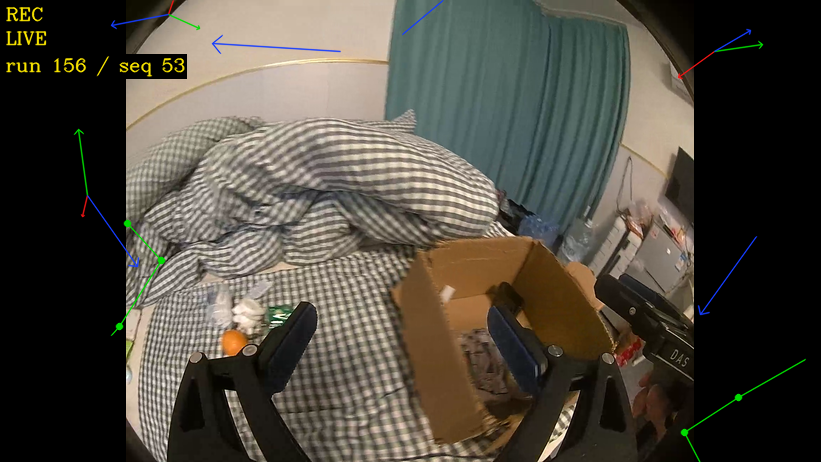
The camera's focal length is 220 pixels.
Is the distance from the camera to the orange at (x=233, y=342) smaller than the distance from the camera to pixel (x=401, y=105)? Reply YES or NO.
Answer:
YES
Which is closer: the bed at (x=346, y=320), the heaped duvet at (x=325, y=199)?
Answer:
The bed
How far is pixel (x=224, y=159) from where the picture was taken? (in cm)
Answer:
30.2 cm
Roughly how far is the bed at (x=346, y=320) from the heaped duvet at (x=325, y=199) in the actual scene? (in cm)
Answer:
25.9 cm
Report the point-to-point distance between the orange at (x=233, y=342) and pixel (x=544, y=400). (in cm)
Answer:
43.1 cm
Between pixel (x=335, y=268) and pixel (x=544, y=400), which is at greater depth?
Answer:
Pixel (x=335, y=268)
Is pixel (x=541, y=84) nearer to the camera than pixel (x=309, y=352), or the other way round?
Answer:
Pixel (x=309, y=352)
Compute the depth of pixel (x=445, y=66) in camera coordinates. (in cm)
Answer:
112.6 cm
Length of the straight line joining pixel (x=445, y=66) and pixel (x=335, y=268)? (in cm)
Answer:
149.7 cm
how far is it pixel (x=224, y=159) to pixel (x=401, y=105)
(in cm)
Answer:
122.2 cm
